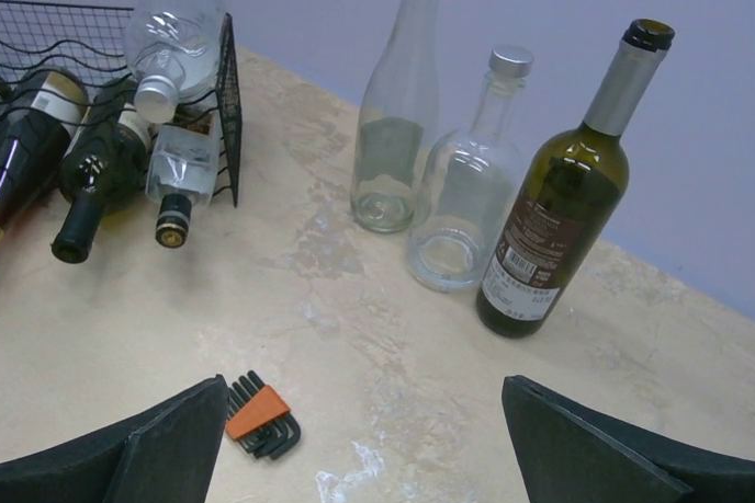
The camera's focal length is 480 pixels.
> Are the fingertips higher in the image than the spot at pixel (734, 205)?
Nope.
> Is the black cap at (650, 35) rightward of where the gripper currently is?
yep
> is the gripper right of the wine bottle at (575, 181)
nope
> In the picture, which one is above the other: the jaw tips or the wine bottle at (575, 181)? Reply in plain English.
In the picture, the wine bottle at (575, 181) is above the jaw tips.
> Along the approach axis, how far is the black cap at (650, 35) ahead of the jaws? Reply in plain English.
223 millimetres ahead.
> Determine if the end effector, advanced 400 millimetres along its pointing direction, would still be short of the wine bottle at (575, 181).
nope
